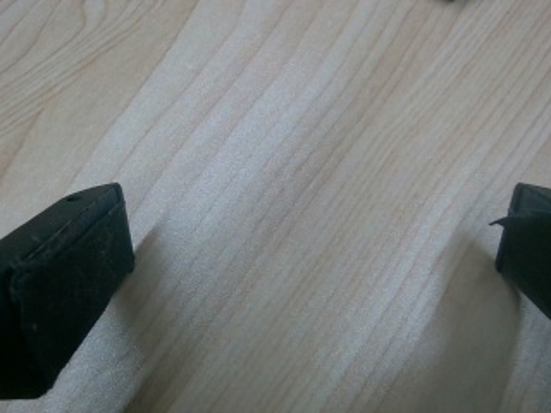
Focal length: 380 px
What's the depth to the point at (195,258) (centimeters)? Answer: approximately 9.6 centimeters
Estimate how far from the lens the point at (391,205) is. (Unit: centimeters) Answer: approximately 10.0 centimeters
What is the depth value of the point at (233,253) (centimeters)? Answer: approximately 9.7 centimeters
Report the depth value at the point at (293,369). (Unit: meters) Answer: approximately 0.086 meters
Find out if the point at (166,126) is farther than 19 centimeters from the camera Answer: nope
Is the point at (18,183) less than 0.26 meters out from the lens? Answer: yep
